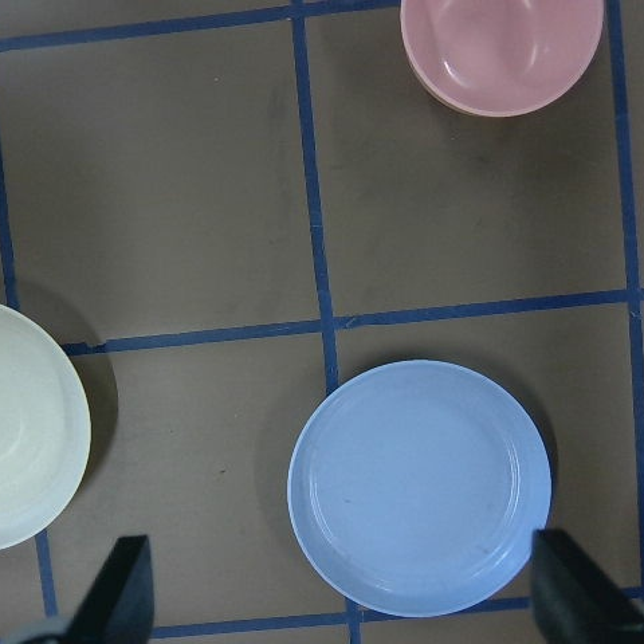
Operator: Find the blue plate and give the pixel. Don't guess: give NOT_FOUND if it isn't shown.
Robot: 417,486
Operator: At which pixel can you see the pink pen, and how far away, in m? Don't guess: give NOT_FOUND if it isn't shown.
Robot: NOT_FOUND
